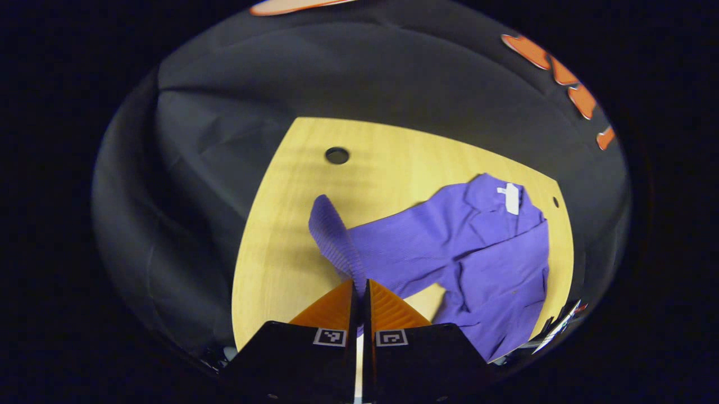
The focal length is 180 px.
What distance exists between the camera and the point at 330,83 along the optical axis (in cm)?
32.7

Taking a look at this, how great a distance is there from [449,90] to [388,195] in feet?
1.027

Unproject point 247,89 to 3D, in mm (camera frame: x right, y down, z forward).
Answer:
(-303, -360, 319)

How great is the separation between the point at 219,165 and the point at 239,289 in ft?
1.599

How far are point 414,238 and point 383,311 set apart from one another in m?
0.242

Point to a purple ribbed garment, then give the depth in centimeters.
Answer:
[488, 263], 28.5 centimeters

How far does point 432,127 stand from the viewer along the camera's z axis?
0.433m

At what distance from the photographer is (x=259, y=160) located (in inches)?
21.45

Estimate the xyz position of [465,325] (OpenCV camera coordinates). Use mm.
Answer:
(210, 270, 229)

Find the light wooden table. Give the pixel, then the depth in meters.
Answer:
(281, 224), 0.315 meters

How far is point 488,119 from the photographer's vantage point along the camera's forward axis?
32.4 cm

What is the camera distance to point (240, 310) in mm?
219

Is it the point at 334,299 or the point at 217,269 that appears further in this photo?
the point at 217,269

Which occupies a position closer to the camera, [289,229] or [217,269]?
[289,229]

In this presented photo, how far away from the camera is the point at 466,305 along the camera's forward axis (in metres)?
0.250

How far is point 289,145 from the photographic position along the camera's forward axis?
1.353ft

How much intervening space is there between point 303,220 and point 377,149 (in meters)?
0.263

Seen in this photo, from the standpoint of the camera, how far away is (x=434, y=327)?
0.062 metres
